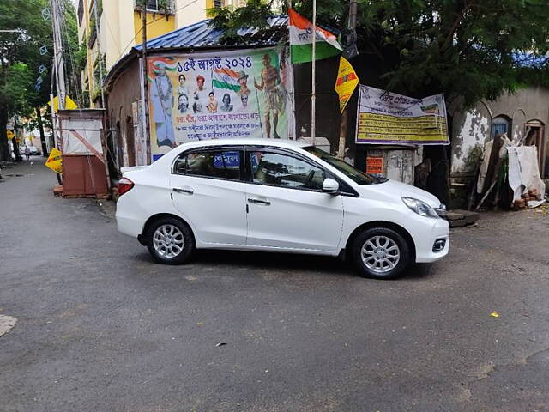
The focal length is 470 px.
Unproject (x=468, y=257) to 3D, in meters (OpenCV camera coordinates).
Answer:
(2.86, 0.76, 6.98)

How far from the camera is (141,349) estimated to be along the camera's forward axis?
3926 millimetres

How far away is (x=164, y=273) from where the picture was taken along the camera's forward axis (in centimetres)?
615

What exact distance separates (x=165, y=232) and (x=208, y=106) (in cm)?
473

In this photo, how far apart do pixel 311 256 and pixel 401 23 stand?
5.00 m

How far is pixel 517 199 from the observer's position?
414 inches

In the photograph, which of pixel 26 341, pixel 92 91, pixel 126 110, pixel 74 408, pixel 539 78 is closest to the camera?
pixel 74 408

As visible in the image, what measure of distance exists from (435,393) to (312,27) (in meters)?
7.14

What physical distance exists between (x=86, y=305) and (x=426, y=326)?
3435 millimetres

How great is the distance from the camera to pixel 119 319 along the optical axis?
4.59 meters

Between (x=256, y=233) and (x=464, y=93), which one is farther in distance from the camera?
(x=464, y=93)

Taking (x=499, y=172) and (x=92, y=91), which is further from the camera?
(x=92, y=91)

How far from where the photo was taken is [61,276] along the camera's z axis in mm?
6074

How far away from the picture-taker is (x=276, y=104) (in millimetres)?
10242

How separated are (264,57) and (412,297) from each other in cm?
670

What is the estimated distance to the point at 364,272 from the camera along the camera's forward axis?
5836mm

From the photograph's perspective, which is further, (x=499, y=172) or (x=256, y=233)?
(x=499, y=172)

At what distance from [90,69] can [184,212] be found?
22.4 metres

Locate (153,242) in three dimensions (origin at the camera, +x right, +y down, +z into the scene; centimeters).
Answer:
(-167, 50, 652)

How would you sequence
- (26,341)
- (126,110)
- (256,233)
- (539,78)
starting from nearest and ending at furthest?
(26,341), (256,233), (539,78), (126,110)

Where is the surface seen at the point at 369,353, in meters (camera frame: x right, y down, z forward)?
(0.76, 1.19, 3.82)

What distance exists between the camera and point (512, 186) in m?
10.4

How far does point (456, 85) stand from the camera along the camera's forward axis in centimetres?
876
